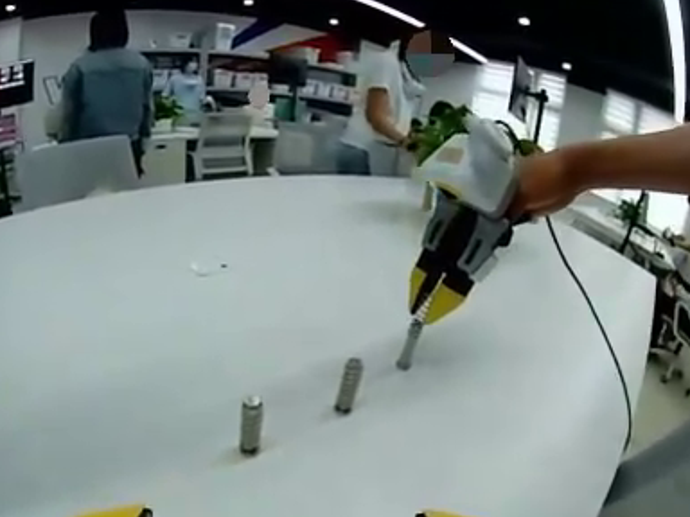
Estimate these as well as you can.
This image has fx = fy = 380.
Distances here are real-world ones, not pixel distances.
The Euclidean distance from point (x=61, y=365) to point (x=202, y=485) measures 215 mm.
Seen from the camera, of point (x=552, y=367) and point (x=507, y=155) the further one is point (x=552, y=367).
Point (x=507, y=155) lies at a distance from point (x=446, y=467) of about 268 mm.
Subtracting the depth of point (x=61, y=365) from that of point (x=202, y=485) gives -77 mm.
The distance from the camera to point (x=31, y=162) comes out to 851 mm.
